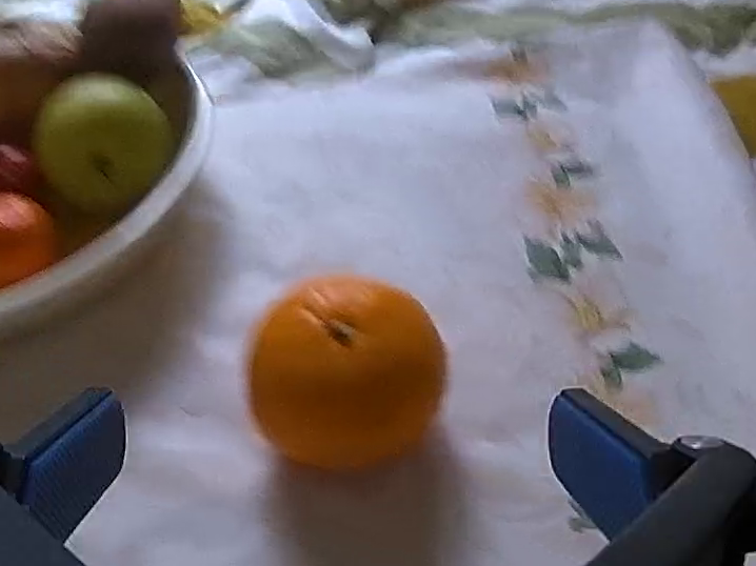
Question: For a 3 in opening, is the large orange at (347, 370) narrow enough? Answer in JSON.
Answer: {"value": true}

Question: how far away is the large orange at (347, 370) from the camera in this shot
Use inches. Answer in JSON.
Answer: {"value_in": 7.8}

